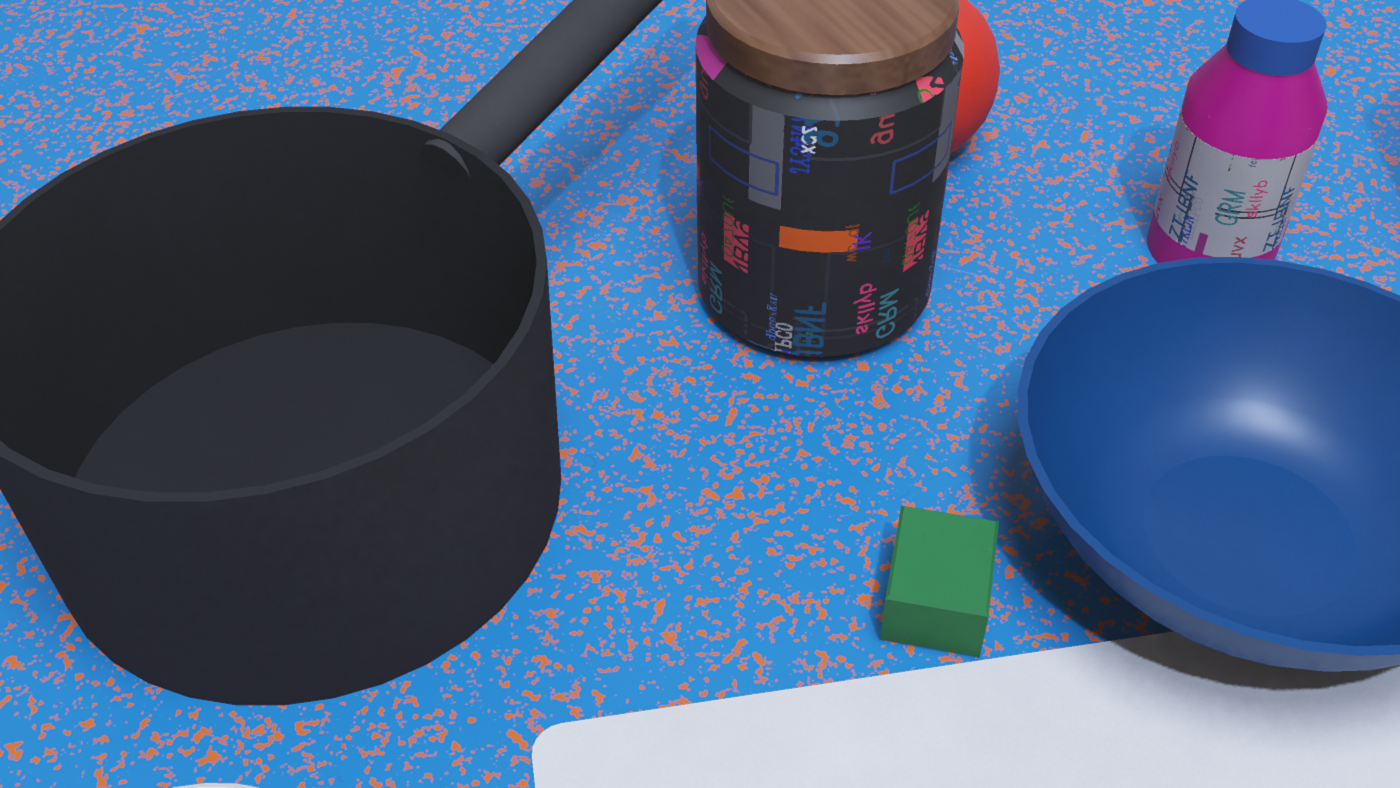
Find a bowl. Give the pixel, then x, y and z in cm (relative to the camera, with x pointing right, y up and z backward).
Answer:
[1230, 453], at (17.7, -2.0, -50.0)

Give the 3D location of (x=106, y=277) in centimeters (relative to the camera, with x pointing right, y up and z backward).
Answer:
(-19.5, 3.8, -49.2)

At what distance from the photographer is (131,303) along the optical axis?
50.4 centimetres

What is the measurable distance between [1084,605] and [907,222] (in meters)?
0.138

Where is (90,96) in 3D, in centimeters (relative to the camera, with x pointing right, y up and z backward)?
(-26.9, 13.1, -66.1)

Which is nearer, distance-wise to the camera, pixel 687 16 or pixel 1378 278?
pixel 1378 278

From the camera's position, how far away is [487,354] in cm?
53.4

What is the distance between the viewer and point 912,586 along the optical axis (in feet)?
1.448

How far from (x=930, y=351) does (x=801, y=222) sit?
8.3cm

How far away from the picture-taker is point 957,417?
52.1cm

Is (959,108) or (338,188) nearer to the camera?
(338,188)

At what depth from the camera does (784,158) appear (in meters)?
0.476

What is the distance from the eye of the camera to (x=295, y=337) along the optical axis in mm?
545

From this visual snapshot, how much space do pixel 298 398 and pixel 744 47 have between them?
19.8cm

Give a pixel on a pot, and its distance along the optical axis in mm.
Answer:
(289, 365), 535 mm

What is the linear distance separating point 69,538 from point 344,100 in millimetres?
311

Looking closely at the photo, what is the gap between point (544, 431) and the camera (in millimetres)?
453

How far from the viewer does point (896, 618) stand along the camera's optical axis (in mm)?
445

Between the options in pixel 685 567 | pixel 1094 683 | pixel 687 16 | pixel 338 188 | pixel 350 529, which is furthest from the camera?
pixel 687 16
